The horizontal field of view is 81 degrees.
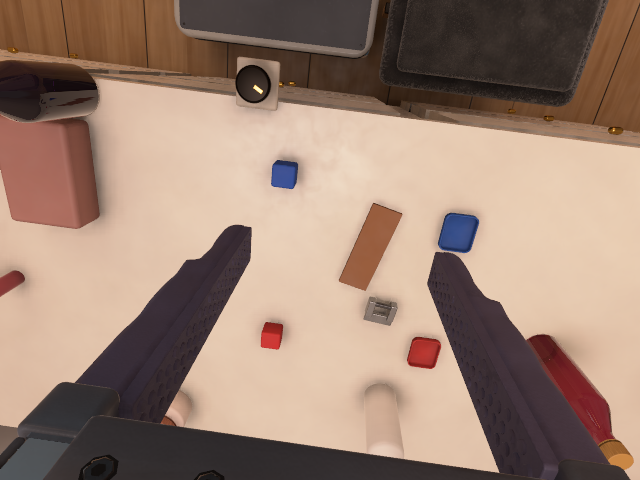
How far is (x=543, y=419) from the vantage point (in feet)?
0.267

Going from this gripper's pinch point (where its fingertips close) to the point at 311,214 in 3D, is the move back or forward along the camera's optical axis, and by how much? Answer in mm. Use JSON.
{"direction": "forward", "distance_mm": 435}

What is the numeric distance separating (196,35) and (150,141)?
64.4cm

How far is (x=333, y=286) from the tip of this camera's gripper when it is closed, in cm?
49.0

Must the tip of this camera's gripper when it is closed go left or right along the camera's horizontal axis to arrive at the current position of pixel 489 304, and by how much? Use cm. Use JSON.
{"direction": "right", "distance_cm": 4.7}

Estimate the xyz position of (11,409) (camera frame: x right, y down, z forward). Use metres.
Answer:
(-0.687, 0.377, 0.831)

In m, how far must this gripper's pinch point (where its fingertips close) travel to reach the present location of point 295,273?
0.485

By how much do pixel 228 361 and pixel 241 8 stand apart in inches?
35.94

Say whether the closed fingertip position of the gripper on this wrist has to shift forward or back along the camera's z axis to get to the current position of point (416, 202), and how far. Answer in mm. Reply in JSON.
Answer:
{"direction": "forward", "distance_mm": 415}

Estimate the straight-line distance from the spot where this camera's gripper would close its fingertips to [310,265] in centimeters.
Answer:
47.3

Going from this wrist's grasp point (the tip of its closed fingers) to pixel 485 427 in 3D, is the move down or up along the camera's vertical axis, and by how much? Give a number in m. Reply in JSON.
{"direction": "down", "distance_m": 0.041}

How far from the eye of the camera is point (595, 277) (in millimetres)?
611

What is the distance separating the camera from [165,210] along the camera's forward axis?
2.025 feet

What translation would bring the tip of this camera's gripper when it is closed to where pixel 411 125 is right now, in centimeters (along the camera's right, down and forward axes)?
(12.3, -17.2, 37.1)

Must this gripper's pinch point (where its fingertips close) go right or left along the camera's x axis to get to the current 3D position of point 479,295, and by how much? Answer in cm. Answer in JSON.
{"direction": "right", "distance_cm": 4.6}

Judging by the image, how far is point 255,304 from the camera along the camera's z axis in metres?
0.678

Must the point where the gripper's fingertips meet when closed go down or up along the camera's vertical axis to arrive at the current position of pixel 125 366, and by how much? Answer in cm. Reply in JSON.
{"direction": "down", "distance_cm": 2.1}

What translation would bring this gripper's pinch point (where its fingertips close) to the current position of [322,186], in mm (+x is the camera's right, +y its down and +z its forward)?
(-5, -91, 415)

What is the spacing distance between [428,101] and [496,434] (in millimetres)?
1337

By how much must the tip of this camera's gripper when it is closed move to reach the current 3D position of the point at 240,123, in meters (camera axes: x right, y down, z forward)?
(-0.127, -0.180, 0.386)
